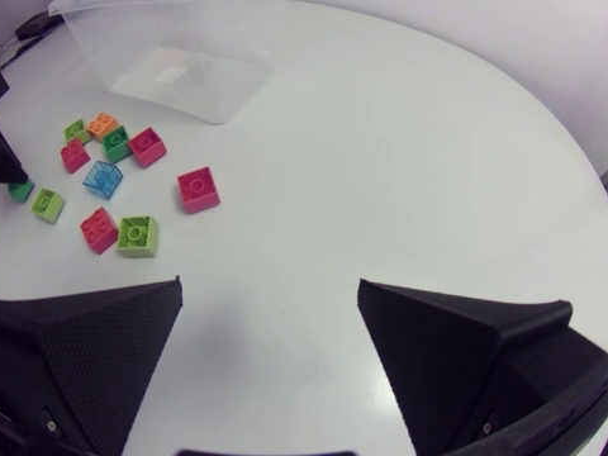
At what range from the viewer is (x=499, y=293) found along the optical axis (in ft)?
0.797

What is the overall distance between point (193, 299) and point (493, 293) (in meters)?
0.285

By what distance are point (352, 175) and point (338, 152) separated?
32mm

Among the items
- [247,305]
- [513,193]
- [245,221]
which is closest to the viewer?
[247,305]

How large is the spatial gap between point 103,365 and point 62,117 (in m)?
0.455

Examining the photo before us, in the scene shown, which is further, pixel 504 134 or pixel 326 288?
pixel 504 134

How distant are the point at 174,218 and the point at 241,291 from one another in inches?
3.75

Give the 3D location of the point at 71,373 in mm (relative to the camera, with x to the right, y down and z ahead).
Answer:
(-45, 30, 38)

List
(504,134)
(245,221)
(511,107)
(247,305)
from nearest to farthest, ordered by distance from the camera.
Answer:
1. (247,305)
2. (245,221)
3. (504,134)
4. (511,107)

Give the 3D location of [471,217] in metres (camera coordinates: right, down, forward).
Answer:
(0.185, -0.009, 0.279)

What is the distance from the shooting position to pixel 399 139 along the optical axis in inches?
12.42

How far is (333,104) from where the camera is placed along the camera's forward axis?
0.332 m

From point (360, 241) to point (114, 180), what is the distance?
0.252 meters

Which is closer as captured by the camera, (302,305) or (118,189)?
(302,305)

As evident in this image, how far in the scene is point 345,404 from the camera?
195 millimetres

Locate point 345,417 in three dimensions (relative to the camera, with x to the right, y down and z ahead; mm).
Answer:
(36, 149, 190)

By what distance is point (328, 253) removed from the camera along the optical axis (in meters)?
0.248

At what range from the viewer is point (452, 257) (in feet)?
0.841

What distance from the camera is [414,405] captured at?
0.216 ft

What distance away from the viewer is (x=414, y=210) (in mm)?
275

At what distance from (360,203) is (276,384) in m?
0.178

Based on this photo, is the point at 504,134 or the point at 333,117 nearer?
the point at 333,117

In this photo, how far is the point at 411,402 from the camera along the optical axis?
2.66 inches
